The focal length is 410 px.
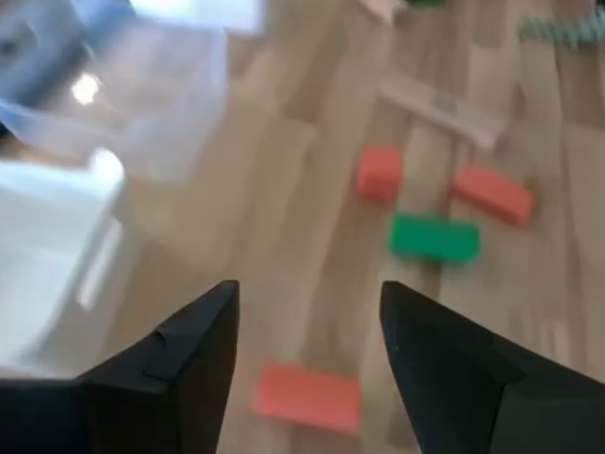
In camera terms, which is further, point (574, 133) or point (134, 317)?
point (574, 133)

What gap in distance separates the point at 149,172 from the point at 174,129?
0.056 meters

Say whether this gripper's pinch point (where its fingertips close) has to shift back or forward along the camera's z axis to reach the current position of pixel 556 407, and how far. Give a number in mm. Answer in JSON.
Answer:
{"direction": "back", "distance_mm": 57}

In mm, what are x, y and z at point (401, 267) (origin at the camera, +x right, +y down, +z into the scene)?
(74, 31, 313)

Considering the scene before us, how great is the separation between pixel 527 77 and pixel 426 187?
198 millimetres

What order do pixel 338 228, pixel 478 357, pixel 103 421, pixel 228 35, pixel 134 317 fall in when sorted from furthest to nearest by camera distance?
pixel 228 35 > pixel 338 228 > pixel 134 317 > pixel 478 357 > pixel 103 421

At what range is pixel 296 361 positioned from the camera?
0.272 m

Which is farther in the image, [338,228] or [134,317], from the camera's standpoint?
[338,228]

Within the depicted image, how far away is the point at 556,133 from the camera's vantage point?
1.302ft

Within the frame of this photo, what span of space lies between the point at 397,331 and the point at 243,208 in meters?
0.254

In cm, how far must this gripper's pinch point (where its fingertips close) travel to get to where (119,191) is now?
18.7

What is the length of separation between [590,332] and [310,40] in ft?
1.259

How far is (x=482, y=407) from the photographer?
0.067 m

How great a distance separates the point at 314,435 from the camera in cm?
24.8

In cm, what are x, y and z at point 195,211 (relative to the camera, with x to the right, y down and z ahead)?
(-8.8, -1.3, 33.4)

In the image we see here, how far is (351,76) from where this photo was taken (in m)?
0.433

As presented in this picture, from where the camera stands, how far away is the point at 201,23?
1.563 feet

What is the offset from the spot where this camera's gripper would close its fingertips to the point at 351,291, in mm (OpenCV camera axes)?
(31, 28, 191)

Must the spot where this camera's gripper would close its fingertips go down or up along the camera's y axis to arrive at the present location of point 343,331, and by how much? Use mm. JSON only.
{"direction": "down", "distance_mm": 52}

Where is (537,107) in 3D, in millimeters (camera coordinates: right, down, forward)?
(232, -118, 415)

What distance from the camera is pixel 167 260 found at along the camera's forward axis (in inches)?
12.13

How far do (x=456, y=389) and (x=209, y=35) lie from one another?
0.481m

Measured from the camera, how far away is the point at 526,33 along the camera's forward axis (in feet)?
1.583

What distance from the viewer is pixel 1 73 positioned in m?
0.351

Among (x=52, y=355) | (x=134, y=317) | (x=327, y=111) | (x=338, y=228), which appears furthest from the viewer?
(x=327, y=111)
